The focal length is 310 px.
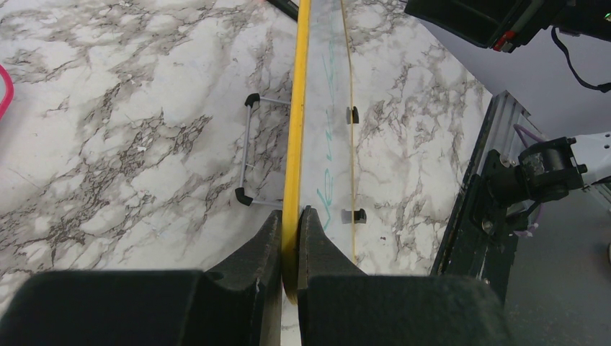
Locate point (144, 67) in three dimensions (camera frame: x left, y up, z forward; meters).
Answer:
(0.199, 0.132, 0.374)

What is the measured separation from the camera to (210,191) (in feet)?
1.17

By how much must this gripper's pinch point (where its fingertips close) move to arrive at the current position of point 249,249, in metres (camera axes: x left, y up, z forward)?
(0.010, -0.003, -0.056)

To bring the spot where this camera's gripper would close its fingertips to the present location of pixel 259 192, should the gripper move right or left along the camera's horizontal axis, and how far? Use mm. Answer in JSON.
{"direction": "left", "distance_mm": 53}

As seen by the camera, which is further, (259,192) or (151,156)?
(259,192)

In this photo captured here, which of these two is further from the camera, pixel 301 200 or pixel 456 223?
pixel 456 223

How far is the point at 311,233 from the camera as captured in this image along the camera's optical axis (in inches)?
4.24

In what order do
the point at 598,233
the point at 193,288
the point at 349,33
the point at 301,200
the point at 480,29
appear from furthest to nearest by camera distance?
1. the point at 598,233
2. the point at 349,33
3. the point at 480,29
4. the point at 301,200
5. the point at 193,288

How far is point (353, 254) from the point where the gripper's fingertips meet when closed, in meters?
0.28

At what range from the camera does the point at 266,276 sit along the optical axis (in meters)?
0.07

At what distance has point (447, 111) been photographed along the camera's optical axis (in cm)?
62.6

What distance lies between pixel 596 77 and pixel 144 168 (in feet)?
2.83

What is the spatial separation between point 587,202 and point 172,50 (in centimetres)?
94.6

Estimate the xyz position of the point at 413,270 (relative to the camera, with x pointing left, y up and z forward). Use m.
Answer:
(-0.151, -0.135, 0.447)

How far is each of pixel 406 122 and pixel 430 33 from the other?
0.964 feet

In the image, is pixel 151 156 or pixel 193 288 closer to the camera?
pixel 193 288

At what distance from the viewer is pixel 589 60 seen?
634 mm

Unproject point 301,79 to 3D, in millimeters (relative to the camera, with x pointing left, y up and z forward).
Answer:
(3, 46, 149)

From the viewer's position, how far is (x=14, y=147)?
289 millimetres

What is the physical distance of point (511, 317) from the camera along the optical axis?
1.619 ft

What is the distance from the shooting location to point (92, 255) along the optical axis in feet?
0.94

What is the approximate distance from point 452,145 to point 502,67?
0.29 meters

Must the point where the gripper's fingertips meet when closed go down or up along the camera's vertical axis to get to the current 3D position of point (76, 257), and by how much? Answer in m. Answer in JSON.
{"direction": "down", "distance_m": 0.055}

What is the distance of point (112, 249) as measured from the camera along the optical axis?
0.29m

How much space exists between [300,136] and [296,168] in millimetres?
15

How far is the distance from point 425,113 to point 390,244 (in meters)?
0.28

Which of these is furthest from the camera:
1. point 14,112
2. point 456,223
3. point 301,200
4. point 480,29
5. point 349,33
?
point 349,33
